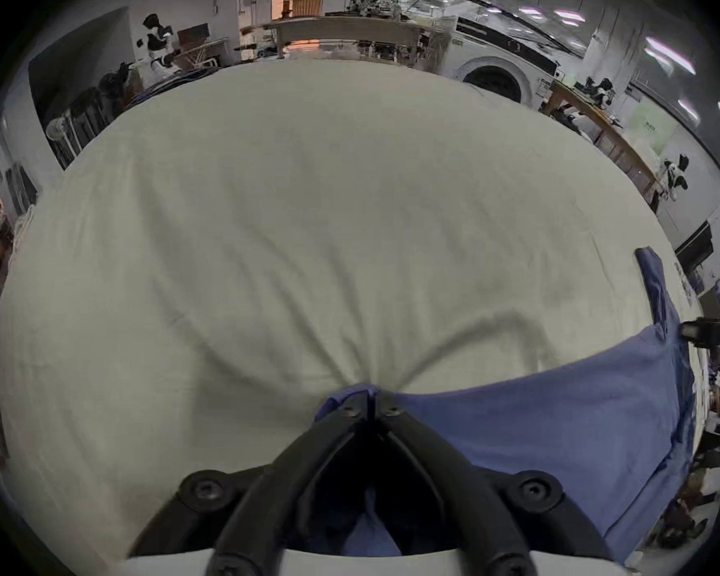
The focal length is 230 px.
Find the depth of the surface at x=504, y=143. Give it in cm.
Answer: 23.5cm
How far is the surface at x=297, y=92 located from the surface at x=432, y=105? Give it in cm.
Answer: 19.3cm
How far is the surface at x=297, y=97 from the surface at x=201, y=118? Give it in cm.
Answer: 12.6cm
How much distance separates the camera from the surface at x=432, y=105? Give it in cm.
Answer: 26.1cm
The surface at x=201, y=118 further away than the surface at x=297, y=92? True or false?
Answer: false
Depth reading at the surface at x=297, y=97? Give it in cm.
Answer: 22.7cm
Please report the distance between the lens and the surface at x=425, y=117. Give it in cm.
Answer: 22.7cm
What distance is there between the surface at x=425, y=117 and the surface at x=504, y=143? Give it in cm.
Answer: 11.7cm
